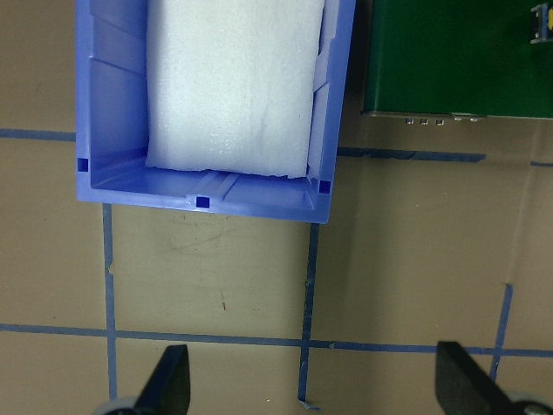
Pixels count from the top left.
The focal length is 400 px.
**Is a white foam liner visible?**
Yes

